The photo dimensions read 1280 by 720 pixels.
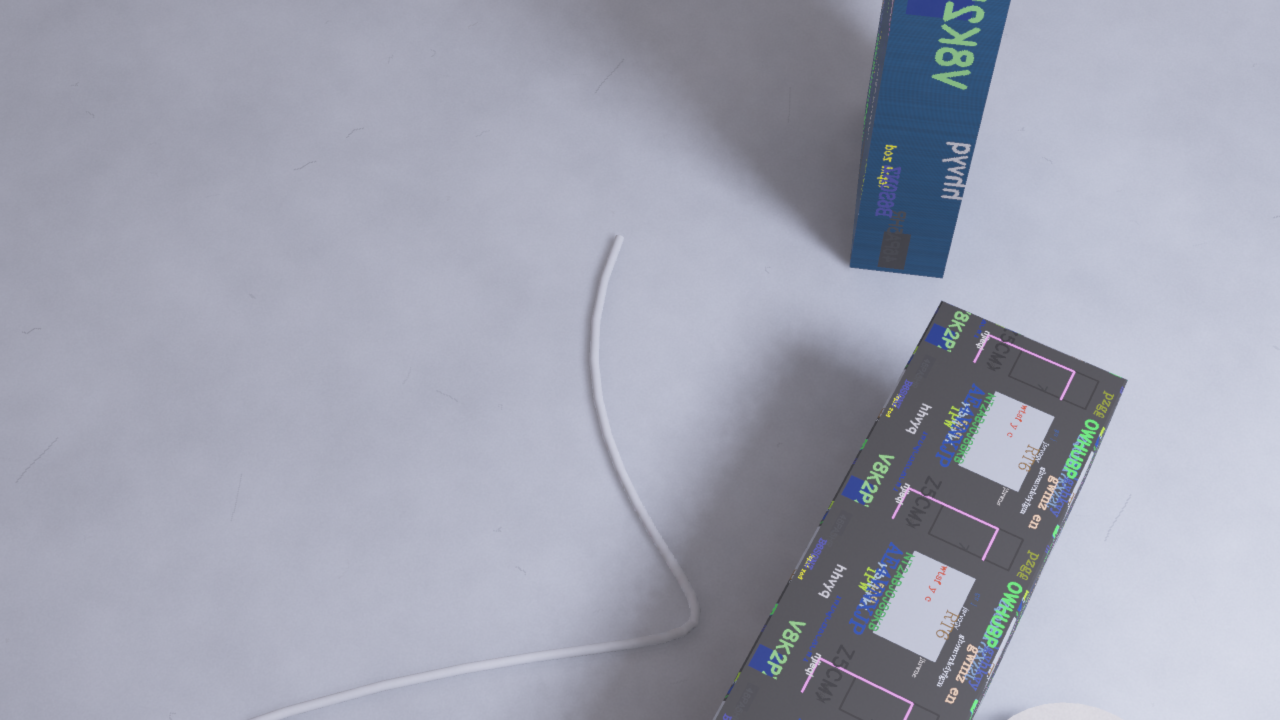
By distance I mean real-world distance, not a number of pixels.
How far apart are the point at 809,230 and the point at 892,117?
0.09 metres

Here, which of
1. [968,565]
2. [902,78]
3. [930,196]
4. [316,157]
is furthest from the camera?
[316,157]

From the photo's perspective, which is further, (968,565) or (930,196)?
(930,196)

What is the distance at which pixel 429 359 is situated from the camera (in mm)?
683

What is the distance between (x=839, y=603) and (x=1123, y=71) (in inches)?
12.19

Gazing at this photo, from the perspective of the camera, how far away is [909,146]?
0.64 metres

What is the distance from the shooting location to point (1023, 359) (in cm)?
60.1

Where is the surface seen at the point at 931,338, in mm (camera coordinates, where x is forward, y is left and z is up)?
(606, -94, 7)

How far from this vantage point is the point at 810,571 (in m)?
0.56

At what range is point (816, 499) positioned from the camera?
2.140 feet

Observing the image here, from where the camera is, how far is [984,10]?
0.58m

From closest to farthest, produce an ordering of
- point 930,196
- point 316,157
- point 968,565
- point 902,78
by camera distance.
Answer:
1. point 968,565
2. point 902,78
3. point 930,196
4. point 316,157

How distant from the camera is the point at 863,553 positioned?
56.4cm

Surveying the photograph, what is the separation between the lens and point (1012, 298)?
698mm

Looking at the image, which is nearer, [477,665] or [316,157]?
[477,665]

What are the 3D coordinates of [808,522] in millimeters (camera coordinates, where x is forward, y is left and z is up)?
(648, -58, -56)

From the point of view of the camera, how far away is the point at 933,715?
53.6cm

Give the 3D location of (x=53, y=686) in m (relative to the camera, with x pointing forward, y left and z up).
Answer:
(0.614, 0.193, -0.107)

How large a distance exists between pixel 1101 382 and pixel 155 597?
1.055 feet

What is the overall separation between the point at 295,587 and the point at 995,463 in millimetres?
238

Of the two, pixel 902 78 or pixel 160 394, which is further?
pixel 160 394

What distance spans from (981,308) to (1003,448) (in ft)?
0.40
